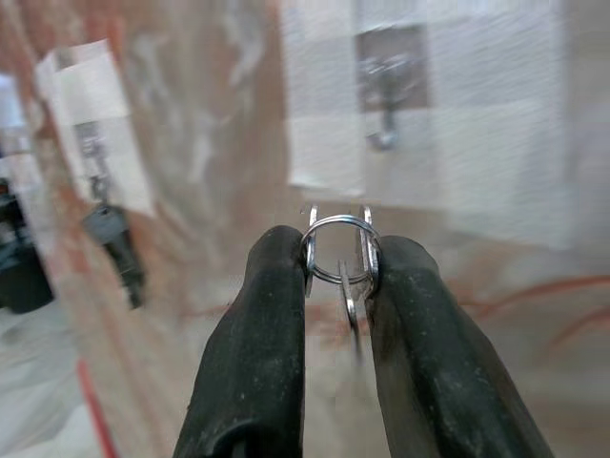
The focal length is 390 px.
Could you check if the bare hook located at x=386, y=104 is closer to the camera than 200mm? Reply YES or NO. YES
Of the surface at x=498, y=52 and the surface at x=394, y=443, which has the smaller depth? the surface at x=394, y=443
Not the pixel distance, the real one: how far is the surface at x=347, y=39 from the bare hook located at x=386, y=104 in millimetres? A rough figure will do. 26mm
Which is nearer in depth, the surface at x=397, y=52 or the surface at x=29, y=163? the surface at x=397, y=52
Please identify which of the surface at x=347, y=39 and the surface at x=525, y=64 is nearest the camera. the surface at x=525, y=64
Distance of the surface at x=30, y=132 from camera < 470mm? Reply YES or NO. YES
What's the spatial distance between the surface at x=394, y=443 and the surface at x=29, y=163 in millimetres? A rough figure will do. 398mm
